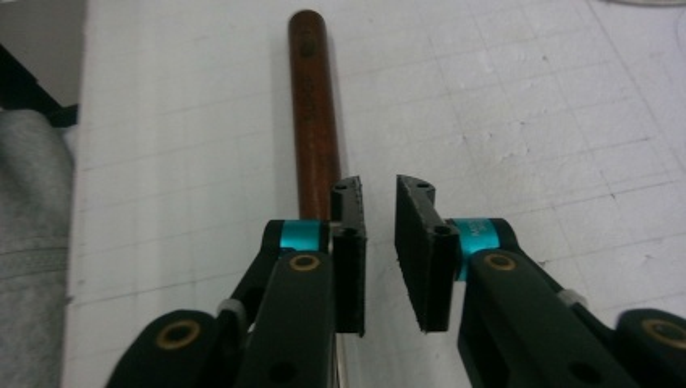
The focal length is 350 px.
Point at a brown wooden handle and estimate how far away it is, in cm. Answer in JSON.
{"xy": [311, 76], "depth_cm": 14.8}
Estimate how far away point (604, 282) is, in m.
0.125
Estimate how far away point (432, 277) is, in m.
0.073
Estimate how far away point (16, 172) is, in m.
0.201
